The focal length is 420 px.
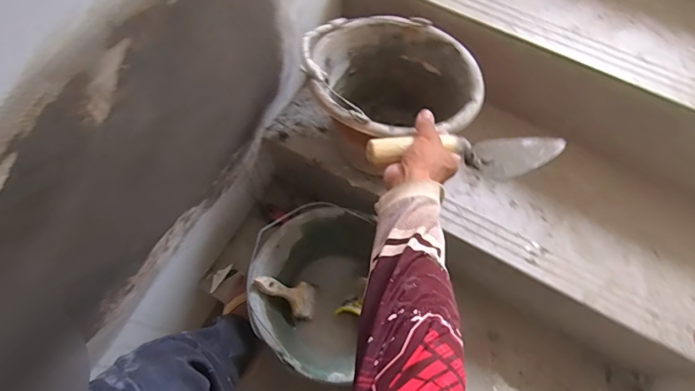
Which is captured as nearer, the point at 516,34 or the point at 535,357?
the point at 516,34

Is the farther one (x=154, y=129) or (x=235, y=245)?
(x=235, y=245)

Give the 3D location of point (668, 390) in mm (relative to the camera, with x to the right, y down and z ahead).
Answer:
(552, 337, 720)

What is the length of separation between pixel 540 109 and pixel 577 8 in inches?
6.51

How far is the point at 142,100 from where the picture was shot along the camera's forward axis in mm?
464

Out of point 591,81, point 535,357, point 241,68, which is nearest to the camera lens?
point 241,68

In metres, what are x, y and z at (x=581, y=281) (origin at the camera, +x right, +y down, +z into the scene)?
(0.382, 0.141, 0.683)

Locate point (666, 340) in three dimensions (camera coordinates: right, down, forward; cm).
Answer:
(49.3, 22.3, 64.4)

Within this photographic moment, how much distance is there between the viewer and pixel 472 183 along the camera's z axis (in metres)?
0.75

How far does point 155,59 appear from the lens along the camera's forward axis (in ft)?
1.49

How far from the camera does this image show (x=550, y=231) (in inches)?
28.15

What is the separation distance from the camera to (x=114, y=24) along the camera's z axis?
0.39 m

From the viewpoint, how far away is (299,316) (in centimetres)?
74.8

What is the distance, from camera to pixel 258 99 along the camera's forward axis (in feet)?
2.27

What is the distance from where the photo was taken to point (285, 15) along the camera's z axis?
25.72 inches

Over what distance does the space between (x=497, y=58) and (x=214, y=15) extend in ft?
1.46

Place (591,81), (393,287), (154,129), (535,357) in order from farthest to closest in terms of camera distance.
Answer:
(535,357) → (591,81) → (154,129) → (393,287)

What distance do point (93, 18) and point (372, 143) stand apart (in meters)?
0.31

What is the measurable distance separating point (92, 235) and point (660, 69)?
2.691 ft

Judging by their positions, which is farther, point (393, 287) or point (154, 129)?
point (154, 129)

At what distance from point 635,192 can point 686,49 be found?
23.7 centimetres

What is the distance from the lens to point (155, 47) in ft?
1.46

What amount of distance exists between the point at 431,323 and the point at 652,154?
1.918 ft
